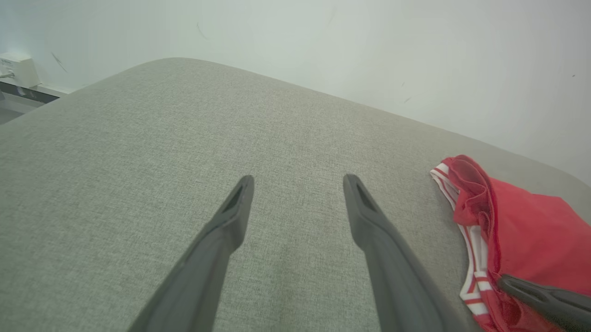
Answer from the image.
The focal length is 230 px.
### What distance is the point at (492, 121) from the camera at? No need to be exact.
624 mm from the camera.

### What distance is the point at (221, 250) from the camera at? No need to be exact.
74 mm from the camera.

### What distance is the point at (191, 79) from the camera at? No need to be exact.
345 mm from the camera.

### What distance is the point at (390, 152) from the camera at? No need to be exact.
299 mm from the camera.

### What distance is the point at (531, 29) from the camera at? No need to be exact.
482 mm from the camera.

